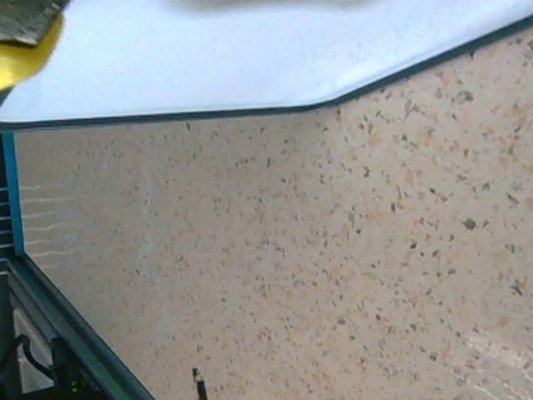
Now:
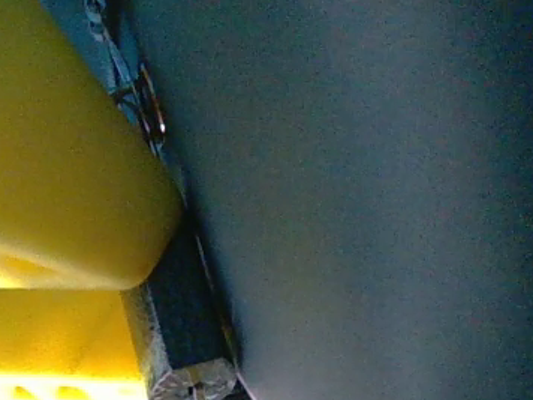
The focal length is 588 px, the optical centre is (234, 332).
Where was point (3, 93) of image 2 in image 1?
out of view
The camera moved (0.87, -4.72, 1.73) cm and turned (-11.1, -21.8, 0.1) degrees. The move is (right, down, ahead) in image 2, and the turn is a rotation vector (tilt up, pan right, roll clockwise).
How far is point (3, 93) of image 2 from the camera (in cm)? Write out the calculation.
Match in image 1: out of view, so can't triangulate
Estimated depth ≈ 6.4 cm
